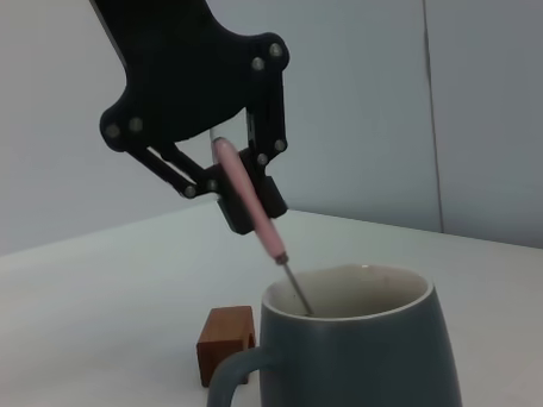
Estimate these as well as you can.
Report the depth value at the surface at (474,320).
Roughly 52.6 cm

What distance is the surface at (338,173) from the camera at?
Roughly 87.5 cm

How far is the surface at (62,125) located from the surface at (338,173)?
Roughly 35.1 cm

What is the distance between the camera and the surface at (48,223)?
Roughly 90.7 cm

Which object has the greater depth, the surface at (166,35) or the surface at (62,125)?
The surface at (62,125)

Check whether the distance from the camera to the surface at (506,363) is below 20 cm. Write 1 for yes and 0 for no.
0

